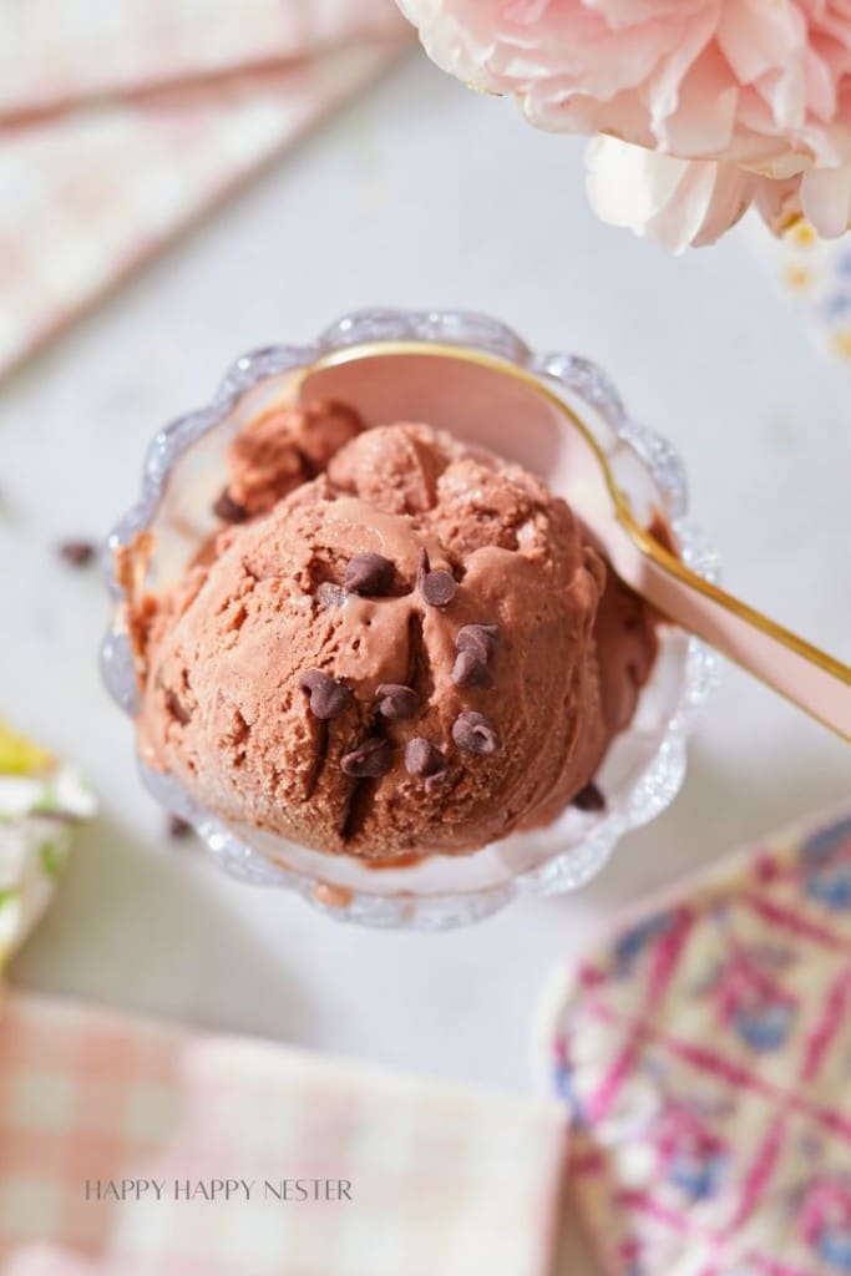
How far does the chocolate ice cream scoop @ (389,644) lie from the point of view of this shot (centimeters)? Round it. Measured from the camera, the chocolate ice cream scoop @ (389,644) is 31cm away.
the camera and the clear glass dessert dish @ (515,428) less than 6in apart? no
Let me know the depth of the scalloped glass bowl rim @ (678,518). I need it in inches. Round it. The camera is separated from the scalloped glass bowl rim @ (678,518) by 14in.
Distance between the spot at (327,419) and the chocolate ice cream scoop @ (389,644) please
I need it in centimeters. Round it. The distance from the spot at (327,419) to the chocolate ice cream scoop @ (389,644) is 6cm.
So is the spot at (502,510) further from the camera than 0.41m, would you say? no
